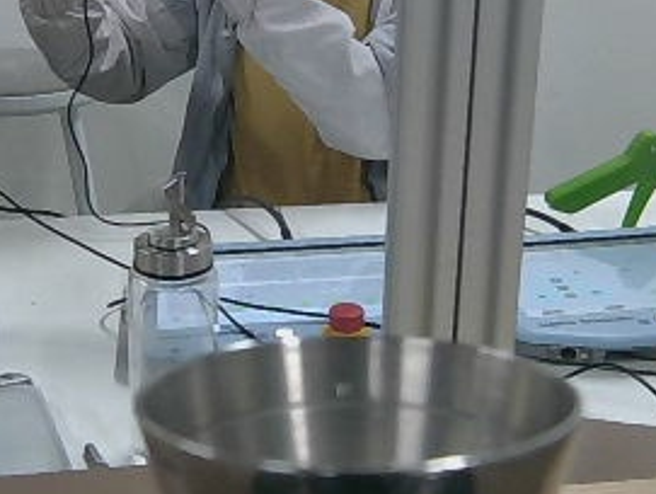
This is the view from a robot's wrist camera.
Question: Which is at less depth: pixel x=499, y=487 or pixel x=221, y=284?
(a) pixel x=221, y=284
(b) pixel x=499, y=487
Answer: b

Question: Compute the depth of pixel x=456, y=110 in camera coordinates.
(a) 40.9 inches
(b) 82.3 inches
(c) 20.3 inches
Answer: c

Question: Tell me how far into the scene pixel x=194, y=129 sits, measured from the camera.
(a) 59.7 inches
(b) 37.9 inches
(c) 148.0 inches
(d) 94.0 inches
Answer: a

Question: From this vantage point, how far off is pixel x=344, y=47?
(a) 10.9 inches
(b) 22.1 inches
(c) 44.8 inches
(d) 5.4 inches
Answer: c

Question: Work out how far pixel x=202, y=274 is from the camera's viewpoint.
(a) 19.2 inches
(b) 28.2 inches
(c) 41.5 inches
Answer: b

Question: what is distance of pixel x=490, y=265 to the camera
(a) 41.3 inches
(b) 79.5 inches
(c) 153.0 inches
(d) 21.5 inches
Answer: d

Question: If I drew a straight line from pixel x=221, y=284 to pixel x=344, y=47, how long would it be?
(a) 34.1 inches
(b) 58.2 inches
(c) 20.0 inches
(d) 11.7 inches
Answer: d

